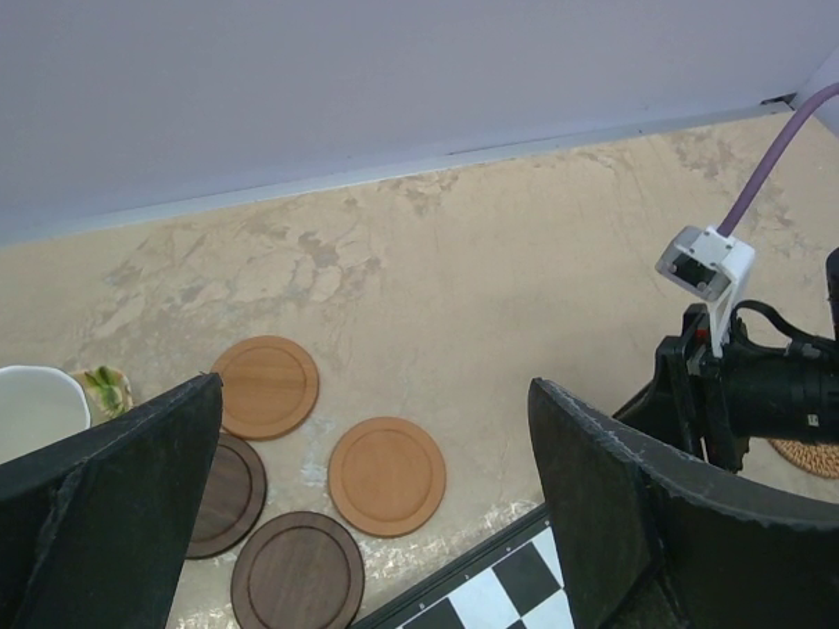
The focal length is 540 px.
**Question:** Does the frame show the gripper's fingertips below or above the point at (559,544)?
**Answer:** above

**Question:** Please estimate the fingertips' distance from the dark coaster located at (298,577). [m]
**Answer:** 0.282 metres

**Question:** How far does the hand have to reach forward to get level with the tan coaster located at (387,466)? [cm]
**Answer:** 10.1 centimetres

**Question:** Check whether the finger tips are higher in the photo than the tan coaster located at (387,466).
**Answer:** yes

